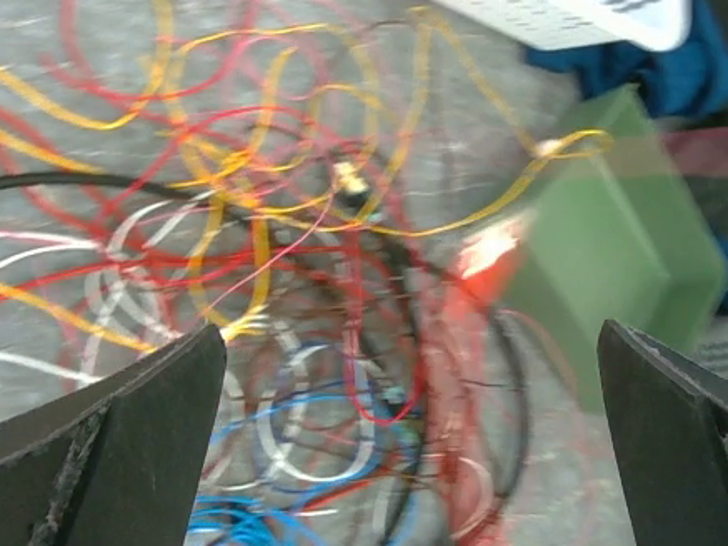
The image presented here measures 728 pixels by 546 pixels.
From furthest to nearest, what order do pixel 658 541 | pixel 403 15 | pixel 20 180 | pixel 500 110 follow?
pixel 500 110
pixel 403 15
pixel 20 180
pixel 658 541

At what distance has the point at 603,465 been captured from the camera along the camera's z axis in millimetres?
519

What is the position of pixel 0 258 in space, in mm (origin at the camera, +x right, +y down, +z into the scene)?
(-167, -7, 314)

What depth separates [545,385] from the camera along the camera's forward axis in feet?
1.622

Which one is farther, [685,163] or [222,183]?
[685,163]

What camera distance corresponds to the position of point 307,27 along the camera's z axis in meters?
0.419

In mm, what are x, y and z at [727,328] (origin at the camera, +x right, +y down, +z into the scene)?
(330, 51, 568)

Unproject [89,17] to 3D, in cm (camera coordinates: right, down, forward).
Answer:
(-14.3, -13.3, 34.9)

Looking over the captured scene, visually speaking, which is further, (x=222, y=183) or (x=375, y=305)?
(x=375, y=305)

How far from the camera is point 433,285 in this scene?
448 mm

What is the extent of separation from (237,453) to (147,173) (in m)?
0.156

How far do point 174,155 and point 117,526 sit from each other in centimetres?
28.9

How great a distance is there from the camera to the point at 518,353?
0.483 m

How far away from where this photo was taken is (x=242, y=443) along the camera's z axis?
0.359 metres

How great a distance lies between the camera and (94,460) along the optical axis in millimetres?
93

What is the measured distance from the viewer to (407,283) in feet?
1.424

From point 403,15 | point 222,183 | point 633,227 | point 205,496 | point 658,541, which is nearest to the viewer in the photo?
point 658,541

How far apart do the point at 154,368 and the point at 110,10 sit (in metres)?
0.300

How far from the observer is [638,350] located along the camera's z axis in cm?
12.1

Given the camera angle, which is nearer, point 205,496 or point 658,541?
point 658,541

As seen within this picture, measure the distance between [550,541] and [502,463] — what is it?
0.257 feet

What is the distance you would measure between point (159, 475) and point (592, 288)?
0.478 m

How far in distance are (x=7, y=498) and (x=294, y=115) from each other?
13.88 inches
